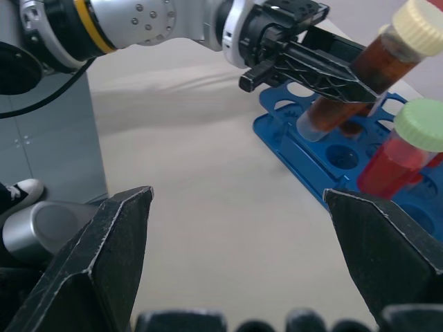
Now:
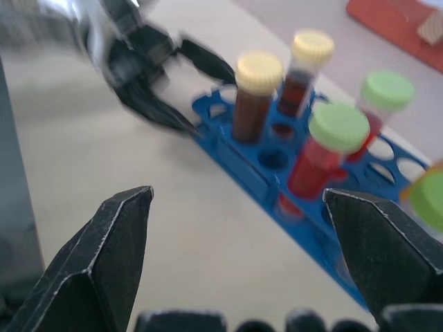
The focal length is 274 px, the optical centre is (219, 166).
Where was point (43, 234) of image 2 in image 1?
hidden
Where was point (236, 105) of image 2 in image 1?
[308, 98]
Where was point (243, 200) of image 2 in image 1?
[305, 196]
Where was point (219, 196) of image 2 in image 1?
[281, 190]
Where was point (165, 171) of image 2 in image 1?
[228, 161]
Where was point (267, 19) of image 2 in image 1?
[335, 13]
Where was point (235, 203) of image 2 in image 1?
[297, 199]
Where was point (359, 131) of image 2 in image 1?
out of view
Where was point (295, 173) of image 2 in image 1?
[368, 172]
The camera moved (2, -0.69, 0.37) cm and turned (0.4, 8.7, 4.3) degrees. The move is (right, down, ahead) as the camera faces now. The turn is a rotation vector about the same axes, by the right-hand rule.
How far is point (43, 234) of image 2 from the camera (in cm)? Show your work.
Match in image 1: hidden, so can't triangulate
Depth by eye ~ 22.5 cm
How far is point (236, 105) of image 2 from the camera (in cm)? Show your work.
Match in image 1: (308, 98)
Lens distortion: small
Corrected for the turn = (308, 98) rotated by (-0.4, -8.7, -4.3) degrees = (259, 98)
Disparity in x = 259 - 236 = 23 px
Pixels from centre = 259 - 219 = 40 px
Depth = (focal length * move right - pixels from centre * move ahead) / disparity = (274 * 2 - 40 * 0.37) / 23 = (548 - 14.8) / 23 = 533.2 / 23 = 23.2 cm
